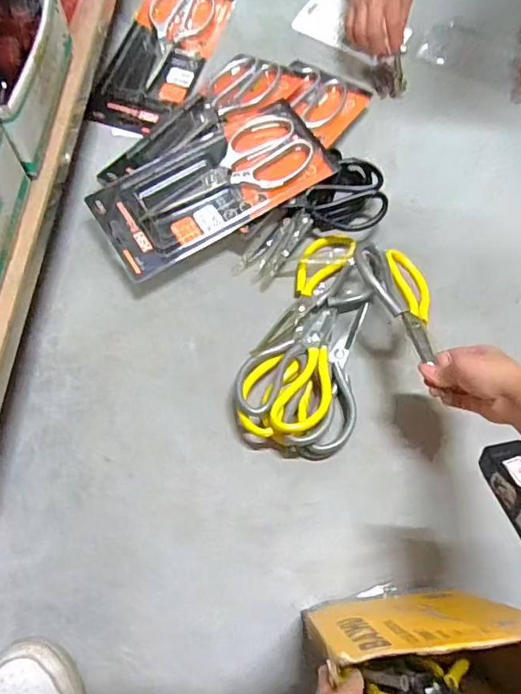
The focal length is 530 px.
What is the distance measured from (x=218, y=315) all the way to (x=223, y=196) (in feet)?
0.47

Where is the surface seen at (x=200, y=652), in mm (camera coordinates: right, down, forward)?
(-58, 293, 506)

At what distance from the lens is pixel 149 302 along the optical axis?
62.6 centimetres

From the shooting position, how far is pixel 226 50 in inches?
29.89

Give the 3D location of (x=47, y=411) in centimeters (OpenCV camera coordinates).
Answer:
(-23.2, 7.1, 57.6)

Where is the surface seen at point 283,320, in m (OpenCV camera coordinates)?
(0.026, -0.030, 0.607)

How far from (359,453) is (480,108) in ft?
1.68

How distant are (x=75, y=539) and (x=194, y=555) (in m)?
0.12

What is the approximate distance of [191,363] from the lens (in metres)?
0.60

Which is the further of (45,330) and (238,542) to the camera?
(45,330)

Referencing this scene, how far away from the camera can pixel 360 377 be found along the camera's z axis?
0.61m

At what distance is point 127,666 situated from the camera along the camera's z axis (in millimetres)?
499

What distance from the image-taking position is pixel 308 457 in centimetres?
56.9

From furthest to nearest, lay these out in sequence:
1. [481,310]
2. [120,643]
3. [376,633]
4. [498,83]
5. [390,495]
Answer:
[498,83] > [481,310] > [390,495] > [120,643] > [376,633]

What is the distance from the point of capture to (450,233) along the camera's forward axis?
26.71 inches

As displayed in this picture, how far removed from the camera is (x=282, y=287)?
657 mm

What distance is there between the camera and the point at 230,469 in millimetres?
566

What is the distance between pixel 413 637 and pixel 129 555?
0.991ft

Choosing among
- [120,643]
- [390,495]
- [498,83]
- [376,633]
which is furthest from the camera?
[498,83]

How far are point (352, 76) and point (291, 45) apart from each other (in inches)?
4.17

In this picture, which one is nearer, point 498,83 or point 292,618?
point 292,618

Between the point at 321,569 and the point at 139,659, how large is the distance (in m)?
0.20
